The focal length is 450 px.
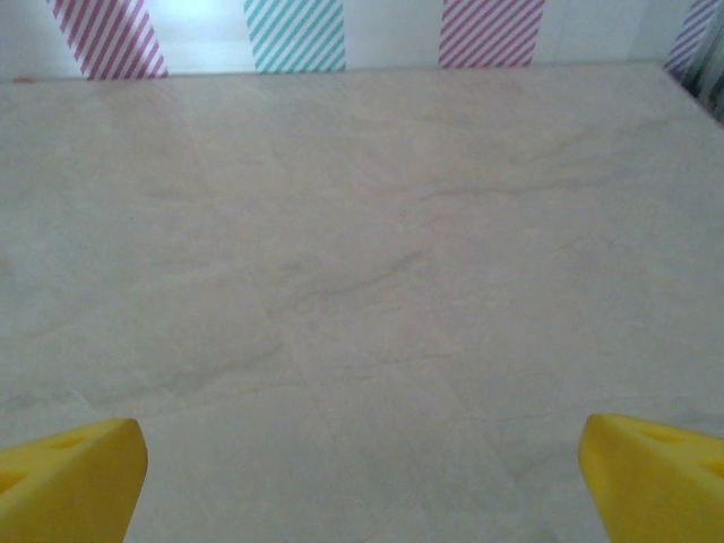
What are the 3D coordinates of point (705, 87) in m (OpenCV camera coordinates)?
(0.318, -0.169, 0.402)

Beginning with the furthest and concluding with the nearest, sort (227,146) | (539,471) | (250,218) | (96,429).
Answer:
(227,146), (250,218), (539,471), (96,429)

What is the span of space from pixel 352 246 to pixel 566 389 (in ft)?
0.446

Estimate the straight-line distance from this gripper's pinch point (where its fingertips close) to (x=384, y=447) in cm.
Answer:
10.0

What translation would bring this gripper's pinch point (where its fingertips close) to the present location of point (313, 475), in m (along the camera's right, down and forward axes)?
(-0.019, 0.047, 0.086)

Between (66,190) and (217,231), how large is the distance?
0.129 meters

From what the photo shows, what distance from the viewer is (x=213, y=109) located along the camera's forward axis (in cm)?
38.4

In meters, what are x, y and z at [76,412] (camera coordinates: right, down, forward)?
(-0.128, 0.063, 0.200)

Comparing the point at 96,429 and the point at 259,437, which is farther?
the point at 259,437

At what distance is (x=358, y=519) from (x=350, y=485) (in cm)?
1.3

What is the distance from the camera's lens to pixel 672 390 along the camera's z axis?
19.7cm

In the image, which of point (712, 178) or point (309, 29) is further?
point (309, 29)

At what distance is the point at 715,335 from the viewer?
21.5 centimetres

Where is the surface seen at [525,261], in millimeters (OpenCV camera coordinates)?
(96, -6, 252)

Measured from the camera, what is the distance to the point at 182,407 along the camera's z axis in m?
0.200

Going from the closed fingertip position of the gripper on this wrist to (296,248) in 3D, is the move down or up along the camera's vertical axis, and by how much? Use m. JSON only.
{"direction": "up", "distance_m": 0.050}

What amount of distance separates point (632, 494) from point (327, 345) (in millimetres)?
156

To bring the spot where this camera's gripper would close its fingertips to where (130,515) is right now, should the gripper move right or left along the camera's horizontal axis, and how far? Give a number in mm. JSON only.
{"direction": "left", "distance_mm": 47}

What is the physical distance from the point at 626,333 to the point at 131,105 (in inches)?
16.48

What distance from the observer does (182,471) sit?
18.1 centimetres

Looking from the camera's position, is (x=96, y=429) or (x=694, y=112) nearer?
(x=96, y=429)

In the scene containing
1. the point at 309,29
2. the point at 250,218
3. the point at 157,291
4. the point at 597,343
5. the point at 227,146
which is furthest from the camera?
the point at 309,29

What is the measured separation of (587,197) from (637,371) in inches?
5.04

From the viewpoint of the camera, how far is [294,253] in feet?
0.862

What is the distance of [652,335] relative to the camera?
0.709ft

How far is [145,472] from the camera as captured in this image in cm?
9.4

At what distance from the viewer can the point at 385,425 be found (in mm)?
191
